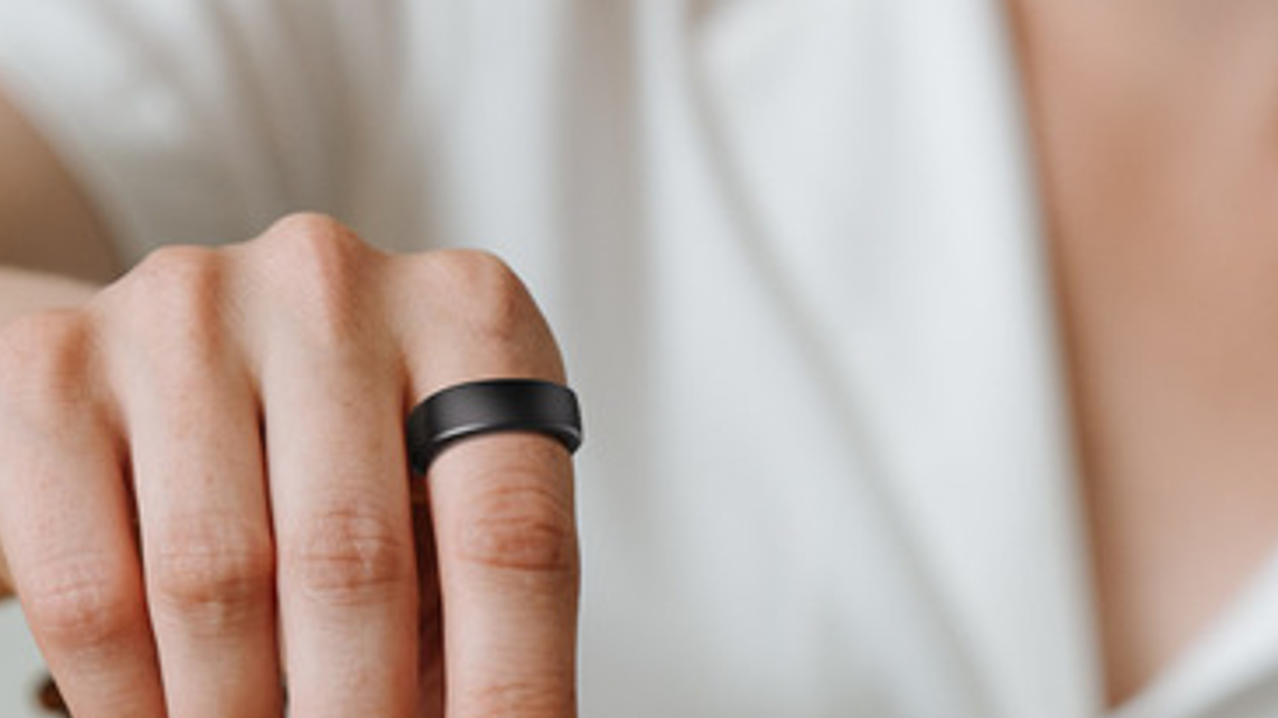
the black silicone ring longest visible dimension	0.8 inches.
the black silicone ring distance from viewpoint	22.5 inches.
